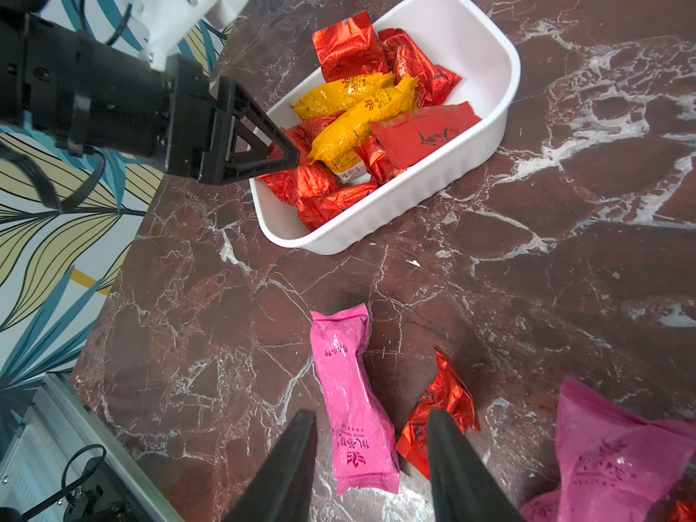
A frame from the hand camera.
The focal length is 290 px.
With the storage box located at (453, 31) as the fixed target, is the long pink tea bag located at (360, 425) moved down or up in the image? up
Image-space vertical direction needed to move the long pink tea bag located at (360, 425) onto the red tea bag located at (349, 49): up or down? up
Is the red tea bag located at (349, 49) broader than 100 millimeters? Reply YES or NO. NO
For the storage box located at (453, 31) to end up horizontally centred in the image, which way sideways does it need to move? left
